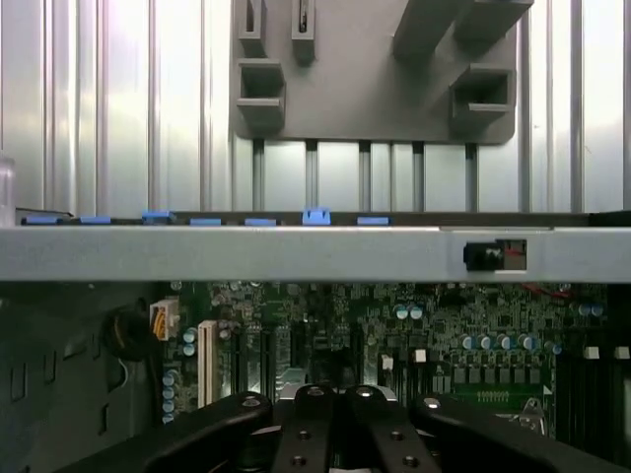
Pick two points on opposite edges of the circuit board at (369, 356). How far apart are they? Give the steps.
Real span ≈ 27.3 cm
Edge pixels: (164, 354), (554, 359)
Span in the image = √((554 − 164)² + (359 − 354)²) = 390 px
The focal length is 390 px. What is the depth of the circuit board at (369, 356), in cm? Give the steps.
Depth = focal length × real span / span in the image = 390 × 27.3 / 390 = 27.3 cm
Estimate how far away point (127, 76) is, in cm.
28.9
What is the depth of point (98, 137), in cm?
28.8
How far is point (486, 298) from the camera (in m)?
0.27
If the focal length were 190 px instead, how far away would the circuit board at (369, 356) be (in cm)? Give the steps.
Depth = focal length × real span / span in the image = 190 × 27.3 / 390 = 13.3 cm
